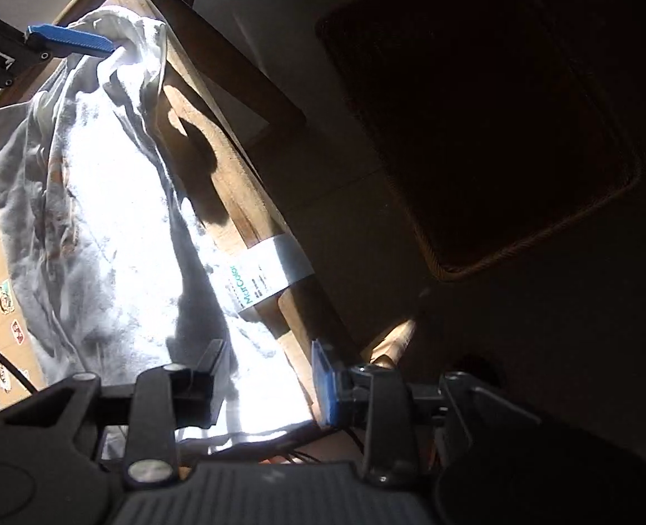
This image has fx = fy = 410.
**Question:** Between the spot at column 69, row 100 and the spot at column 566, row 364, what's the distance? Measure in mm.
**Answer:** 712

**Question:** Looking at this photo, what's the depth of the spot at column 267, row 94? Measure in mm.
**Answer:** 545

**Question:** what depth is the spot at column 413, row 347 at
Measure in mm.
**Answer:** 625

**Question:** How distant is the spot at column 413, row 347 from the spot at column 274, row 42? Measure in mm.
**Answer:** 607

